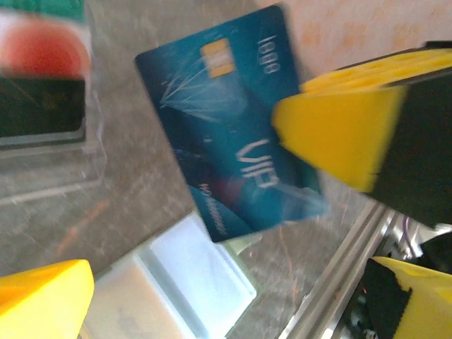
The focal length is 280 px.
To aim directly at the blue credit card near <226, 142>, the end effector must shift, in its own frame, up.
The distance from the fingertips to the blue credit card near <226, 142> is 4.8 cm.
